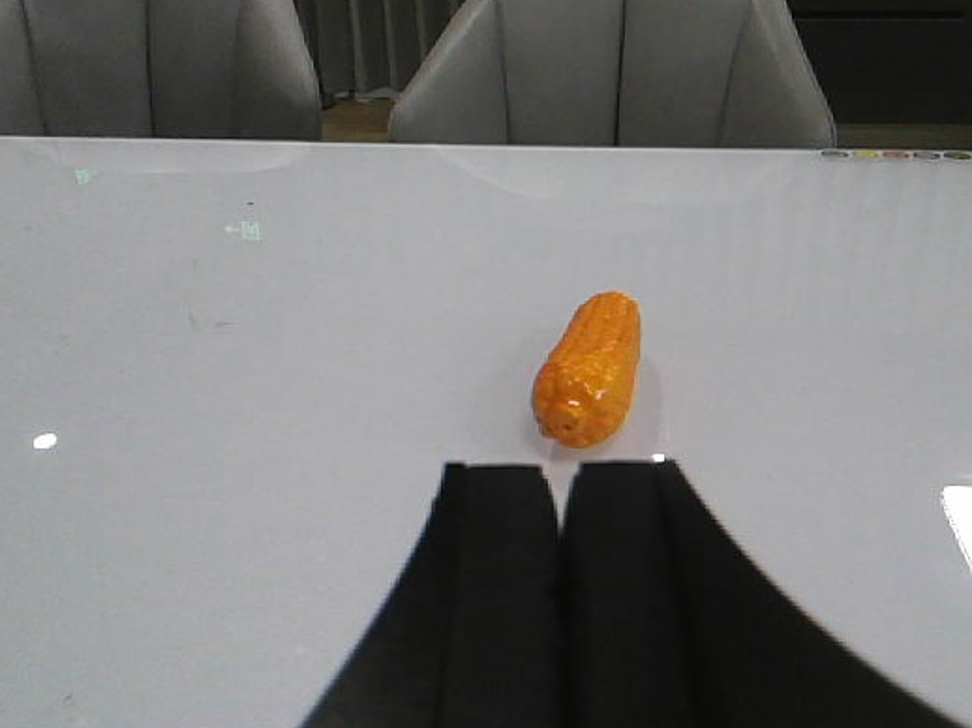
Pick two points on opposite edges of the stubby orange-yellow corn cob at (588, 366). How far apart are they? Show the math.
True size ≈ 4.3 cm
Endpoints: (554, 350), (633, 389)
Size in pixels = √((633 - 554)² + (389 - 350)²) = 88 px
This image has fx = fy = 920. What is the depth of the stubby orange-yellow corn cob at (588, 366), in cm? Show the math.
Depth = focal length × true size / size in pixels = 920 × 4.3 / 88 = 45.0 cm
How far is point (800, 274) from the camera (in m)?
0.63
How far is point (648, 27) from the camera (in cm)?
105.2
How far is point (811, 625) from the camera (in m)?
0.09
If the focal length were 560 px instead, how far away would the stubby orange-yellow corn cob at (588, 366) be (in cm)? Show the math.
Depth = focal length × true size / size in pixels = 560 × 4.3 / 88 = 27.4 cm
